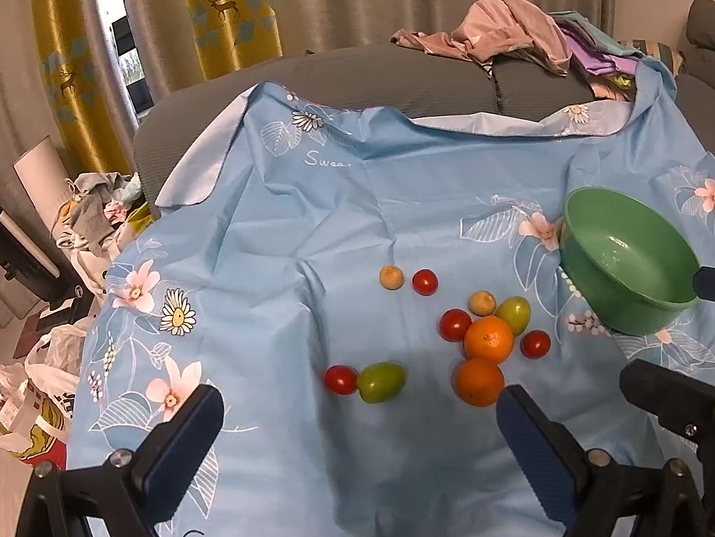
Q1. In terms of distance to the camera, which is greater: the blue cloth seen at 405,503 or the orange seen at 480,380?
A1. orange

Q2. Give me the width of the green fruit seen at 379,383, please. In cm, please. Round it.
A2. 4

Q3. Which of the green fruit seen at 379,383 and the green bowl is at the front, depth-wise?
A3. green fruit

